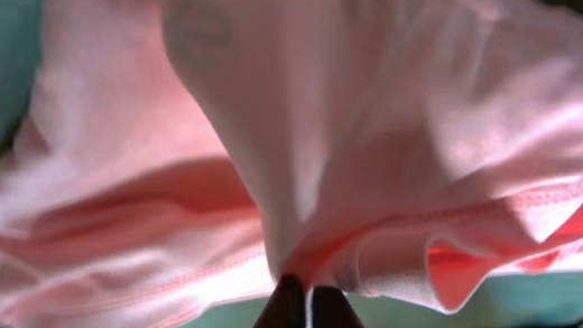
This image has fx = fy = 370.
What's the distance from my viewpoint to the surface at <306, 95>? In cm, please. 11 centimetres
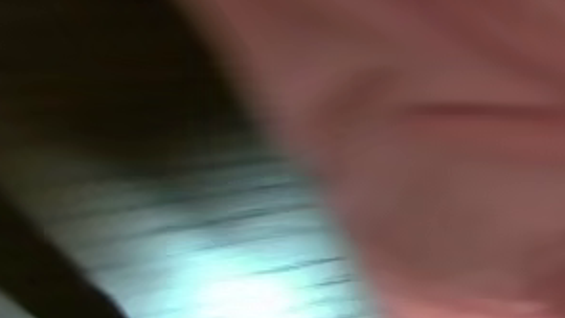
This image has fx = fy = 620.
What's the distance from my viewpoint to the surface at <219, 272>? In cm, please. 10 centimetres
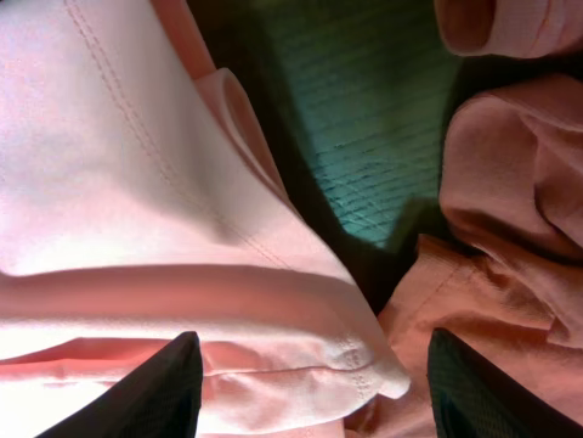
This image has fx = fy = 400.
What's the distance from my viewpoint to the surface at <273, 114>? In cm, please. 11 centimetres
